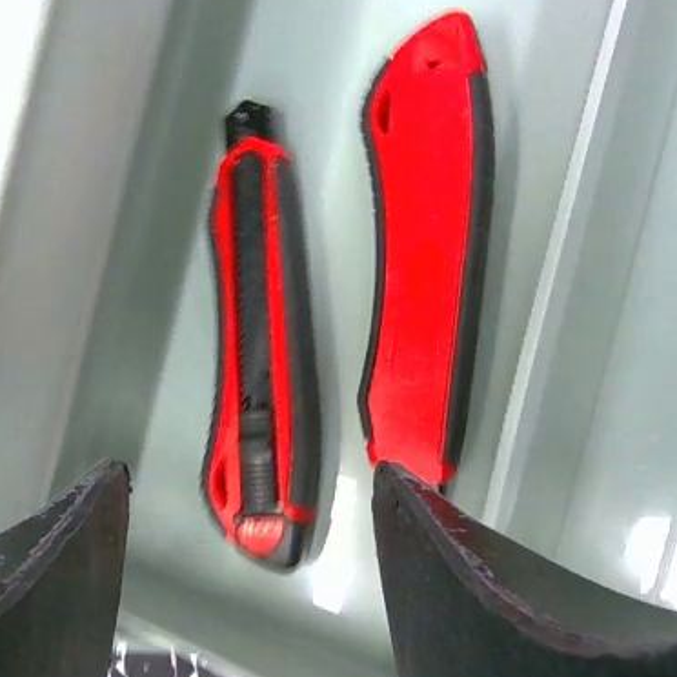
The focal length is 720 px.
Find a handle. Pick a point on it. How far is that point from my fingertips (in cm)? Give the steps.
Where the fingertips would meet: at (253, 484), depth ≈ 14.9 cm
Handle: at (426, 106), depth ≈ 21.5 cm
Forward = object depth - fingertip depth = 21.5 - 14.9 = 6.6 cm
Right of the fingertips ≈ 5.2 cm
Down from the fingertips ≈ -10.6 cm
Total distance = √(forward² + right² + down²) = √(6.6² + 5.2² + (-10.6)²) = 13.5 cm
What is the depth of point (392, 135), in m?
0.219
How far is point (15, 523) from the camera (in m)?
0.198
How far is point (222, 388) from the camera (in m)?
0.241
